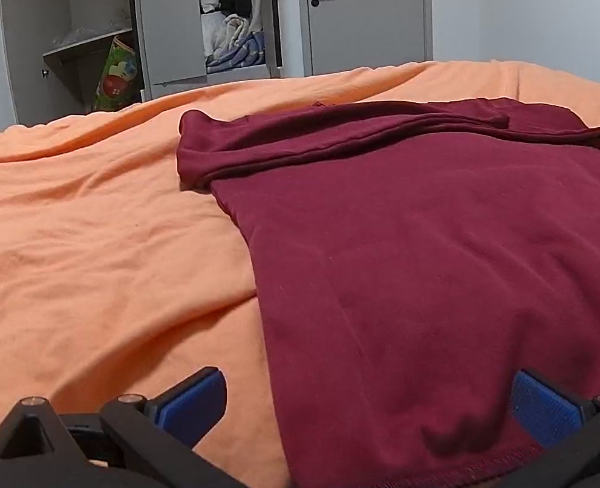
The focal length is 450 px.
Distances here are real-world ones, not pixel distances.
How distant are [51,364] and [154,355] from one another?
5.6 cm

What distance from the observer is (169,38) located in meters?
2.677

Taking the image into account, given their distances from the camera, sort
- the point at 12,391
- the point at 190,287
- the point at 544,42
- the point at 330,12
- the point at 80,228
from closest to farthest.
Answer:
1. the point at 12,391
2. the point at 190,287
3. the point at 80,228
4. the point at 544,42
5. the point at 330,12

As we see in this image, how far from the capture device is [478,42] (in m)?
2.773

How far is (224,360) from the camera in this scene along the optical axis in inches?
7.59

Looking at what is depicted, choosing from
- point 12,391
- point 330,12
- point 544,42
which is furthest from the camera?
point 330,12

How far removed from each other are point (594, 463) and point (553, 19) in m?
2.564

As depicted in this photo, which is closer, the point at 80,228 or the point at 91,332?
the point at 91,332

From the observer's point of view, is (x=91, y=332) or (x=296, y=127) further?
(x=296, y=127)

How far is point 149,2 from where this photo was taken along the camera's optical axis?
8.363 feet

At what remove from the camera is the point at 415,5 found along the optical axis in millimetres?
2674

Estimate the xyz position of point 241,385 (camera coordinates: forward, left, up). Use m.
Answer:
(0.183, 0.026, -0.059)

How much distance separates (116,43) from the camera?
2.672 metres

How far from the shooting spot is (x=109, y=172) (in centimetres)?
45.5

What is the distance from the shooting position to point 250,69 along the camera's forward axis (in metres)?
2.829

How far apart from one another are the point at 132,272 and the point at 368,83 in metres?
0.621

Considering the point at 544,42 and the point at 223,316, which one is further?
the point at 544,42

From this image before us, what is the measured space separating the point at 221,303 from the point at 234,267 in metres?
0.032

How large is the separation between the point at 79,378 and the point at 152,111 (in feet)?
2.102

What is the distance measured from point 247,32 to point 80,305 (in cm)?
289.8

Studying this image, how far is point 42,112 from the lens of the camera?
271.5cm

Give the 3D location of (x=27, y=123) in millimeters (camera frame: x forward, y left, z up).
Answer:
(2544, 1841, 795)

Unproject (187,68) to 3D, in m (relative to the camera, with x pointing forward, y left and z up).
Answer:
(2.779, 0.773, 1.152)
